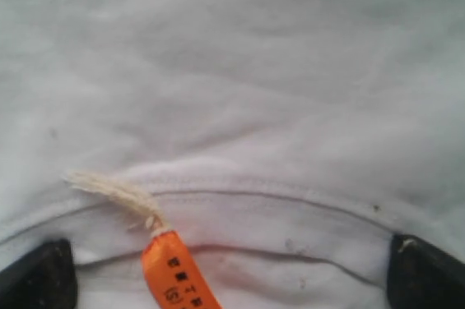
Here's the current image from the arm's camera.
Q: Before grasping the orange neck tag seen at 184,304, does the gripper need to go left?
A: Yes.
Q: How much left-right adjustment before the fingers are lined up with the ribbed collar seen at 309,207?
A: 2.3 centimetres right.
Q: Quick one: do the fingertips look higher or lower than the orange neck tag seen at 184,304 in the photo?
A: Higher.
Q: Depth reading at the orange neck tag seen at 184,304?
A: 11.0 centimetres.
